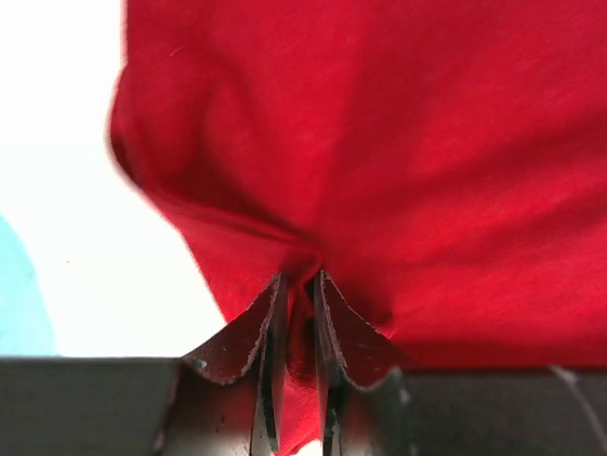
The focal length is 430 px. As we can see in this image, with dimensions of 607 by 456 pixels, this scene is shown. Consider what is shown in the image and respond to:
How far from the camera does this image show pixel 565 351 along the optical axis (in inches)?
5.75

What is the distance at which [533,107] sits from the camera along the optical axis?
0.388ft

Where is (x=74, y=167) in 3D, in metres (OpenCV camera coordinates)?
(-0.087, -0.023, 0.159)

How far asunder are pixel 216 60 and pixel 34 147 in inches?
3.30

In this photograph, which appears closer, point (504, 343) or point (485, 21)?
point (485, 21)

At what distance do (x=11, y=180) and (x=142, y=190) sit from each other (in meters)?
0.062

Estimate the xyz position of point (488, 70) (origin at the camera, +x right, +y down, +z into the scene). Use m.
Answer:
(0.051, -0.043, 0.116)

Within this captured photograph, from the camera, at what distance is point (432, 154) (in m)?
0.127

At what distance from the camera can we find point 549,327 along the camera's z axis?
14.4 cm

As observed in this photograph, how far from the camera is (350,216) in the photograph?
0.139 meters

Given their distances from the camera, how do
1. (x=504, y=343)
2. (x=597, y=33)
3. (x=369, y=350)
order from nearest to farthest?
(x=369, y=350) < (x=597, y=33) < (x=504, y=343)

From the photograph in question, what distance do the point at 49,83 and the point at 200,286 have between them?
91 mm

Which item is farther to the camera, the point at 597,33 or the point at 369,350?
the point at 597,33

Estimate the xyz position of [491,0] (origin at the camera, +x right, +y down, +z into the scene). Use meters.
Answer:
(0.048, -0.058, 0.108)

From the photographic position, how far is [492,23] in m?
0.111

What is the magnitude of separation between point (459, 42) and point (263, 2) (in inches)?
2.18

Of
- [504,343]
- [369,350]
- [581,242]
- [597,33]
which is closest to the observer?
[369,350]

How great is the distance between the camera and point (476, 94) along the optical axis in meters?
0.119

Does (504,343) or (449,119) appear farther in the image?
(504,343)

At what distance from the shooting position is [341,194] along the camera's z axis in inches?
5.40

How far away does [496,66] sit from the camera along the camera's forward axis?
11.6 centimetres

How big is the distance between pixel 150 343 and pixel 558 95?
18.4 centimetres

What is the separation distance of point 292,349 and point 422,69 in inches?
3.80
